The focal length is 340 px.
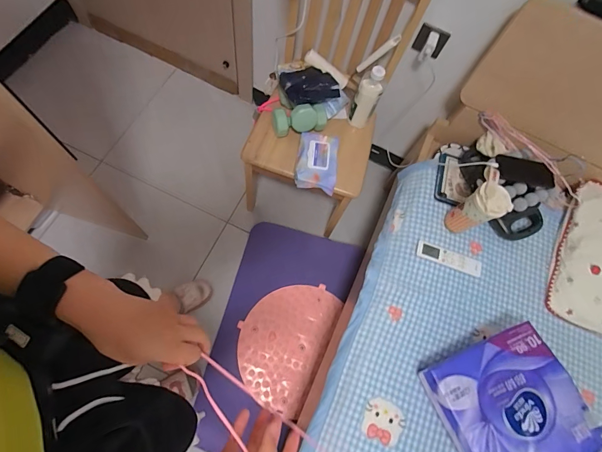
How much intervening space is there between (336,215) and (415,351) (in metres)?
0.57

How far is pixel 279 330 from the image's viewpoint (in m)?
1.28

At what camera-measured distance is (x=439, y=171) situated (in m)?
1.03

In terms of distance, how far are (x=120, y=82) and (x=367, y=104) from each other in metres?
1.15

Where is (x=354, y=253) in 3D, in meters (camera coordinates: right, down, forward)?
(0.218, 0.114, 1.385)

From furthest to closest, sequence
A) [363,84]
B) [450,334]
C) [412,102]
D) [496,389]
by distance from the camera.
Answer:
[412,102], [363,84], [450,334], [496,389]

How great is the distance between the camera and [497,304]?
3.077 feet

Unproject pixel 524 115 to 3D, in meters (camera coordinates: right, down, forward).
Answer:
(0.652, -0.323, 0.985)

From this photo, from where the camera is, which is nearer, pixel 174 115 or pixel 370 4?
pixel 370 4

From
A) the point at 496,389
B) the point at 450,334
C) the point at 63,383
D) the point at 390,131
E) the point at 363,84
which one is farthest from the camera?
the point at 390,131

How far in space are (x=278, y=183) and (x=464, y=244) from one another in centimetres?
77.5

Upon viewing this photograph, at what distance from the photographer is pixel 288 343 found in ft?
4.15

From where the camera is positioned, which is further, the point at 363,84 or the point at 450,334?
the point at 363,84

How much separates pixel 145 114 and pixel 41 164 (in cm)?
54.8

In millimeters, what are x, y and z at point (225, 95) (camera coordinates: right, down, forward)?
(-347, -602, 1555)

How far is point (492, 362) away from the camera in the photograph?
0.78 m

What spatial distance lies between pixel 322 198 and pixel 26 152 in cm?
101.4

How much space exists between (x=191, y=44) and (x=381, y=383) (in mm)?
1564

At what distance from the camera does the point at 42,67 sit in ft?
4.74

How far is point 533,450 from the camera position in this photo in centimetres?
70.0

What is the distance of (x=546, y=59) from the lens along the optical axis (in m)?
0.86

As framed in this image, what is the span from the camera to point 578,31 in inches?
31.02

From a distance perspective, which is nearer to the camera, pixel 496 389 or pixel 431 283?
pixel 496 389
